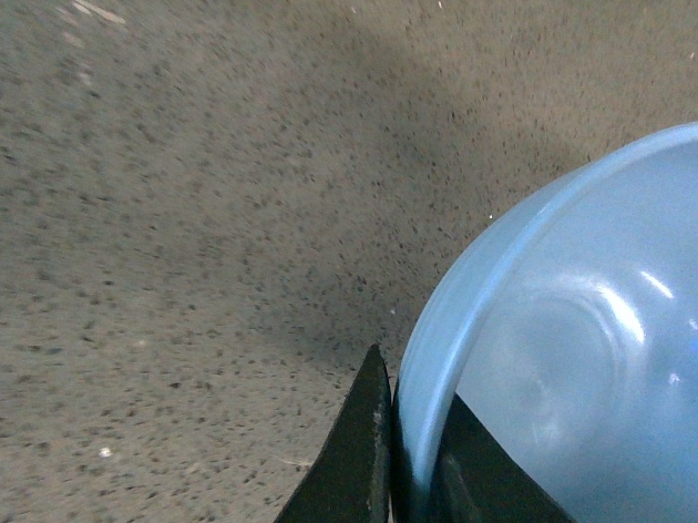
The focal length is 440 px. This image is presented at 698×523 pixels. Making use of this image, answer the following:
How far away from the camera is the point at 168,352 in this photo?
0.153 m

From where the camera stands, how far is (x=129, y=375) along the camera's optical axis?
14.7cm

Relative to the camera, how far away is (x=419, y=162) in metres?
0.210

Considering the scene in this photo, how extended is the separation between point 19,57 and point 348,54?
0.416 feet

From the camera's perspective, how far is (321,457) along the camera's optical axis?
6.7 cm

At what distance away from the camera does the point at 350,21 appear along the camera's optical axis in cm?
21.0

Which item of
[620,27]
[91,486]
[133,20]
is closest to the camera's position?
[91,486]

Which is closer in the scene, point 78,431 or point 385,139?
point 78,431

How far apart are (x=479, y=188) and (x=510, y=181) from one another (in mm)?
21

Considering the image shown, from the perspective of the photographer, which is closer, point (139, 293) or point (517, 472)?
point (517, 472)

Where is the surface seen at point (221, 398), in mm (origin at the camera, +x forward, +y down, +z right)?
(158, 49, -46)

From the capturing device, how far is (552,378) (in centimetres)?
14.5

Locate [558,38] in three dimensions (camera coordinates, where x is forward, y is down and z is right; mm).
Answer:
(267, -135, 127)

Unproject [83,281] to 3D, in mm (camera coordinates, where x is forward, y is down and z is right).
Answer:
(145, 7, -88)

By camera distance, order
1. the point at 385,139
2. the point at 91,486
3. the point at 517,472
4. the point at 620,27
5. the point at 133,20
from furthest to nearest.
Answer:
1. the point at 620,27
2. the point at 385,139
3. the point at 133,20
4. the point at 91,486
5. the point at 517,472

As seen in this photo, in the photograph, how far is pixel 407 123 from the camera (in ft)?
0.692

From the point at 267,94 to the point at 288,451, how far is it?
0.143 m

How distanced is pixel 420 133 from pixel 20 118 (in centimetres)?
15.8

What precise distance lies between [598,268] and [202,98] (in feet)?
0.509

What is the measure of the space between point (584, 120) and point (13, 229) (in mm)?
282

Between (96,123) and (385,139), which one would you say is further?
(385,139)

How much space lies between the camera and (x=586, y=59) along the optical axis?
0.273 meters

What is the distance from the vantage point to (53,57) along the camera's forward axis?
0.151 metres
